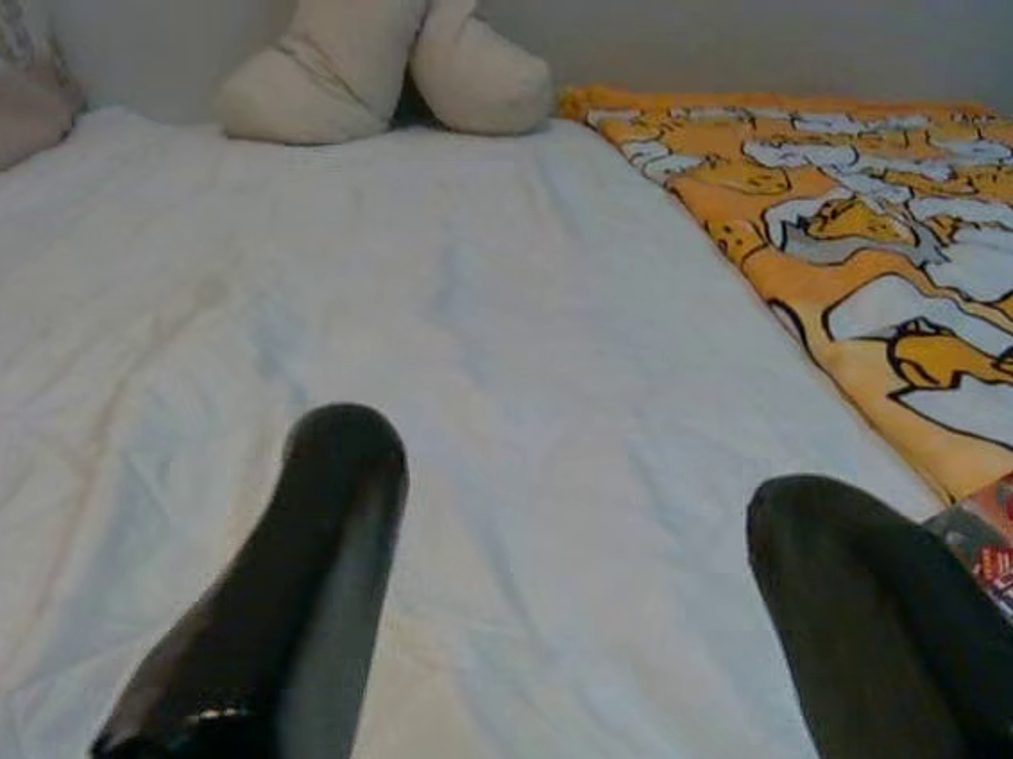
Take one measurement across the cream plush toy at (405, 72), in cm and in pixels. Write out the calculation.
Real size ≈ 43.6 cm
Endpoints: (235, 72), (548, 72)
Apparent size = 548 − 235 = 313 px
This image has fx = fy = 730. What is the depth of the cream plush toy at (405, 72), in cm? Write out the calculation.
Depth = focal length × real size / apparent size = 730 × 43.6 / 313 = 101.7 cm
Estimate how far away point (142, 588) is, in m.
0.311
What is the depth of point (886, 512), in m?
0.084
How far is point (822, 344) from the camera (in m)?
0.509
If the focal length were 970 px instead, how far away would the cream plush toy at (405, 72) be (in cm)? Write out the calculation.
Depth = focal length × real size / apparent size = 970 × 43.6 / 313 = 135.1 cm
